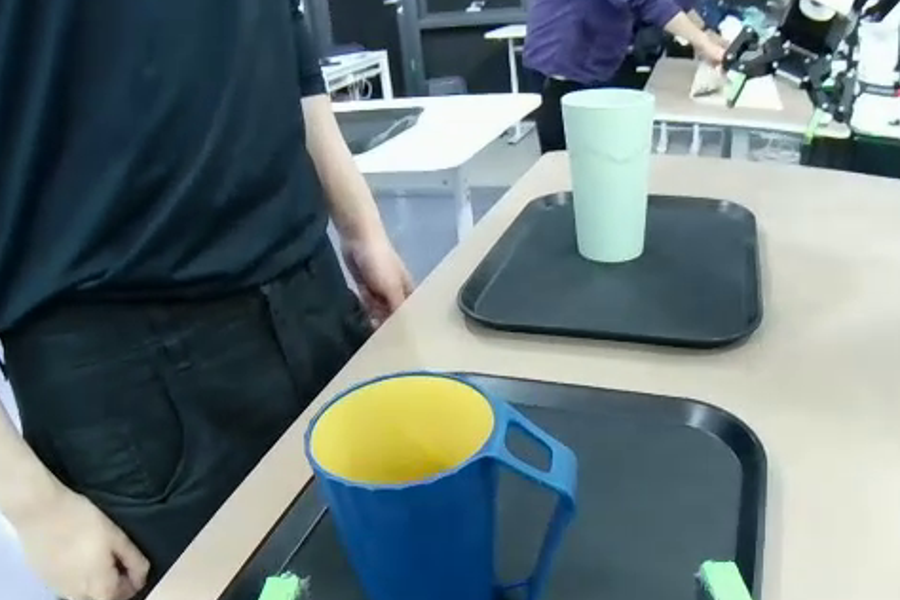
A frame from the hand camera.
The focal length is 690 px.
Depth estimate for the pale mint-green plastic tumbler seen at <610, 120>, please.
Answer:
About 57.0cm
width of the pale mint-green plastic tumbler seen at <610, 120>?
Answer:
About 7.0cm
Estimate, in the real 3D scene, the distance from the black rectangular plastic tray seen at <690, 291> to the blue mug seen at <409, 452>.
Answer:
About 38.5cm
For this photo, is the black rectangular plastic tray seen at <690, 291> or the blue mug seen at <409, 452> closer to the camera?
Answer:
The blue mug
